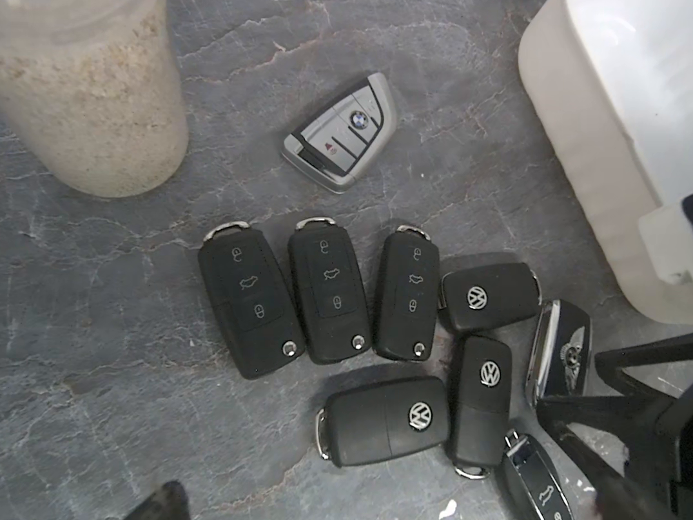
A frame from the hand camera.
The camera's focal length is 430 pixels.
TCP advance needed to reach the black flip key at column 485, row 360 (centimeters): 13
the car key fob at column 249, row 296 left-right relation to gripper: left
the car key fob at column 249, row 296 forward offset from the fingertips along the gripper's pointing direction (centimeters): 11
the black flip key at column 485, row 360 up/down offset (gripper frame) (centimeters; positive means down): 7
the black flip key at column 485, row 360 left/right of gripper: right
